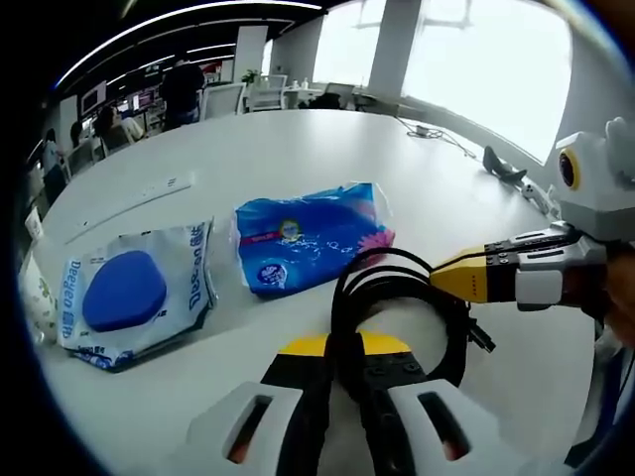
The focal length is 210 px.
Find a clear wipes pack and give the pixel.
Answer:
(134,290)

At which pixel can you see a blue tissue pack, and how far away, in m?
[308,236], 0.177 m

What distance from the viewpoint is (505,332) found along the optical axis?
5.45 inches

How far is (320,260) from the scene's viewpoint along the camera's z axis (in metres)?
0.167

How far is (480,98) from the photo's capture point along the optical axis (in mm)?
1254

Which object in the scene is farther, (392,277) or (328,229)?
(328,229)

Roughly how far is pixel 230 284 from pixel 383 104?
2.352 meters

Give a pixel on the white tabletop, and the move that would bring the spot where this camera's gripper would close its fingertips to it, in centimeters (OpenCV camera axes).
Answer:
(298,150), offset (-7.2, -22.7, 23.7)

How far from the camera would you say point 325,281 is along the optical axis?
0.528 ft

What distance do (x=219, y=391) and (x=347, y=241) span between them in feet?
0.501

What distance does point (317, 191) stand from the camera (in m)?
0.257

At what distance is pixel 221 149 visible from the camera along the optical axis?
13.59 inches

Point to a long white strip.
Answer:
(130, 201)

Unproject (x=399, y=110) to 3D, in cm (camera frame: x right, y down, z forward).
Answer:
(59.3, -129.5, 167.3)

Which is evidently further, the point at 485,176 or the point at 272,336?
the point at 485,176

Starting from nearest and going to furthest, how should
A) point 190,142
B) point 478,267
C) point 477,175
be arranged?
point 478,267
point 190,142
point 477,175

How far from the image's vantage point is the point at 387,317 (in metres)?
0.146

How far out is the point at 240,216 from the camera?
13.6 centimetres

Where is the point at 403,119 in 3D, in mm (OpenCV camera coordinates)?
(377, -722, 1018)

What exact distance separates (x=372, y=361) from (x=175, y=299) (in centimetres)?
13.7

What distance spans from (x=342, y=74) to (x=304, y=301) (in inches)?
146.53
